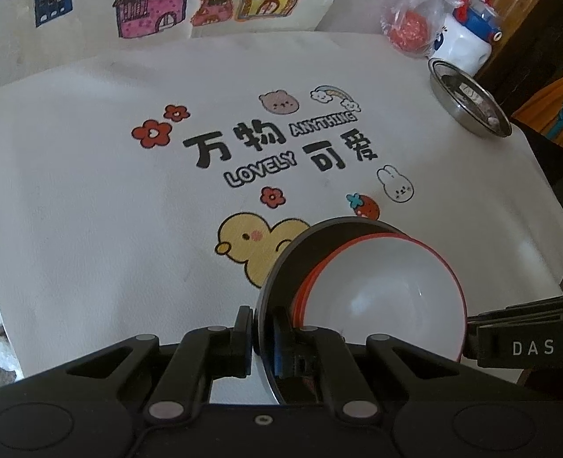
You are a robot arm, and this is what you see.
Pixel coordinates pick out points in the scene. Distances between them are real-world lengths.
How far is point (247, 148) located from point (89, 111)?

roughly 5.5 inches

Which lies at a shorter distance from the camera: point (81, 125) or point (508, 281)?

point (81, 125)

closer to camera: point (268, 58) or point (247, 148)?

point (247, 148)

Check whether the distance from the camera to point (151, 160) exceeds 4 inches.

yes

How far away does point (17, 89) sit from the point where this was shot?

roughly 8.3 inches

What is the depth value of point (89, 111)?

roughly 9.0 inches

